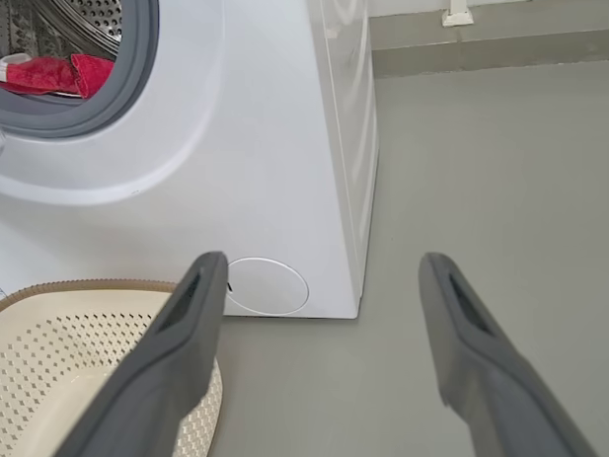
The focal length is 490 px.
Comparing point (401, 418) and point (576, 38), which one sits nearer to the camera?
point (401, 418)

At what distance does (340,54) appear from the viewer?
50.8cm

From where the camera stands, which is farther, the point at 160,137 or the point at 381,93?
the point at 381,93

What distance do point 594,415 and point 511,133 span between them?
0.595 m

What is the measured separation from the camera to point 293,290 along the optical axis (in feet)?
2.008

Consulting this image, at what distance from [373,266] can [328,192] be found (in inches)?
10.47

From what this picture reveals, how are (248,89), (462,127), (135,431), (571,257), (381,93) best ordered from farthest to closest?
1. (381,93)
2. (462,127)
3. (571,257)
4. (248,89)
5. (135,431)

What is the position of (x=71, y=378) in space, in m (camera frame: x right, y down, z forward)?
(-0.318, 0.204, 0.660)

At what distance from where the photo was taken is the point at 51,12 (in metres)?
0.823

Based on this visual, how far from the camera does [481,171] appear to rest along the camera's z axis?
877mm

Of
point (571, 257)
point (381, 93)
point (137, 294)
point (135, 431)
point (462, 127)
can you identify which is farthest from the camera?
point (381, 93)

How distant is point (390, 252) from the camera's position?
0.756 meters

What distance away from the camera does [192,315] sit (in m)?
0.090

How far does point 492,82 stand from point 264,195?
2.749 ft

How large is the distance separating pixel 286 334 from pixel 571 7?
113.6 centimetres

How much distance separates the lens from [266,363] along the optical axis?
0.637m

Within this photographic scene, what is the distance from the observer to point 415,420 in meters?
0.543

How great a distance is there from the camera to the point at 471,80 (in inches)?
45.51

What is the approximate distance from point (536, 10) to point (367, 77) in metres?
0.756

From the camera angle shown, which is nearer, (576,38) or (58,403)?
(58,403)

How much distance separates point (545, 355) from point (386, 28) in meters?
1.009

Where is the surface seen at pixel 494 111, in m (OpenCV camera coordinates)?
(0.402, -0.251, 1.031)

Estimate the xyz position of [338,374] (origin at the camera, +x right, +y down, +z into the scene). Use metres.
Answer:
(0.041, 0.182, 0.606)
